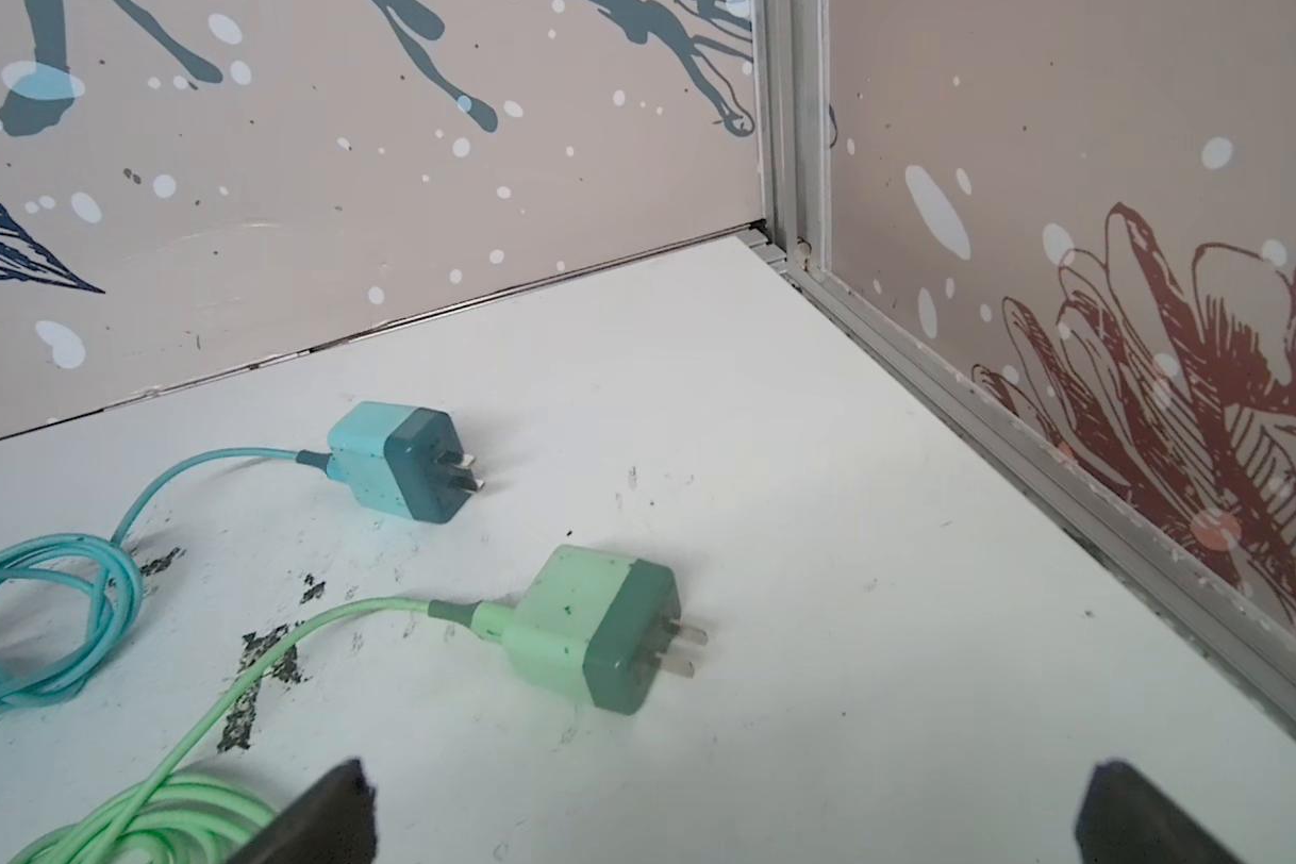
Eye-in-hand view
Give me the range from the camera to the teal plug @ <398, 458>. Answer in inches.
11.0 inches

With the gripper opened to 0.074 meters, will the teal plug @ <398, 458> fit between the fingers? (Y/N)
Y

